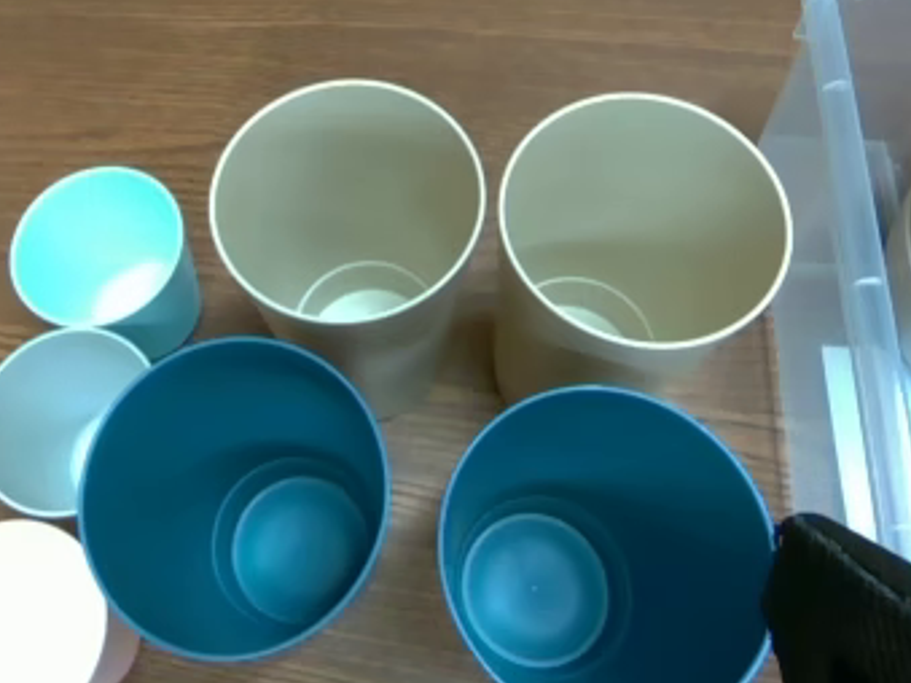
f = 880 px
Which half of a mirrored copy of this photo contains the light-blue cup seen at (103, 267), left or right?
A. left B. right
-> B.
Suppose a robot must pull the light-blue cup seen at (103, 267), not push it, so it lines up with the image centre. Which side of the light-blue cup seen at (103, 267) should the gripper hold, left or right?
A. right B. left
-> A.
